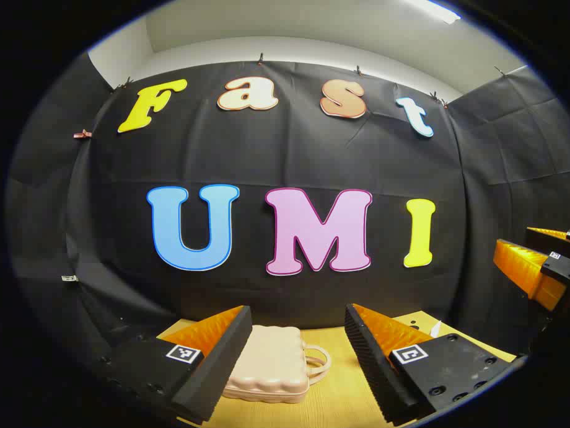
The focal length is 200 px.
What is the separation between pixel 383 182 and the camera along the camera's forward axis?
2.161 feet

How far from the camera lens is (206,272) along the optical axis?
598 millimetres

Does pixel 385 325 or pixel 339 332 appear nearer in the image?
pixel 385 325

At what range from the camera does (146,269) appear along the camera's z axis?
1.934 feet

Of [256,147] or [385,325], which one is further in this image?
[256,147]

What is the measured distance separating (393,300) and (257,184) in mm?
722

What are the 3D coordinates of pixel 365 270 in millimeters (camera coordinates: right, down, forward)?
(279, 223, 637)

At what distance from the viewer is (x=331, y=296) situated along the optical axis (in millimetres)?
638

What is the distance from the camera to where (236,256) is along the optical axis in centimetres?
60.5

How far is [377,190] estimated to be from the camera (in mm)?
654

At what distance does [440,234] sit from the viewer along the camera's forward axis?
66.2 centimetres

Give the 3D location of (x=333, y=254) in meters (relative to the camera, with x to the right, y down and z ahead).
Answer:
(0.153, 0.149, 0.625)

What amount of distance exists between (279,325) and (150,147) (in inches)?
35.83

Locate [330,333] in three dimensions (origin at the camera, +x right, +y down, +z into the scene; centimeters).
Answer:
(17.0, 54.5, 65.9)

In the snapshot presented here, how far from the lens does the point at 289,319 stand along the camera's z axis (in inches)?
25.69

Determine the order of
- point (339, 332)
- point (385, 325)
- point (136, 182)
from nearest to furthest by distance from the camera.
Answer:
1. point (385, 325)
2. point (136, 182)
3. point (339, 332)

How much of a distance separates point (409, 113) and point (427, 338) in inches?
41.70

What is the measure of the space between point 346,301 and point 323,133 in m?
0.697

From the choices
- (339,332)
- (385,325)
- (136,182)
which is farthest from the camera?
(339,332)

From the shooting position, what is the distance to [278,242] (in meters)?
0.609

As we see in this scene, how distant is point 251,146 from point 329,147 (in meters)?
0.268

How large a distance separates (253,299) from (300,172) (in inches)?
20.03

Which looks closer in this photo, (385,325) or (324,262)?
(385,325)
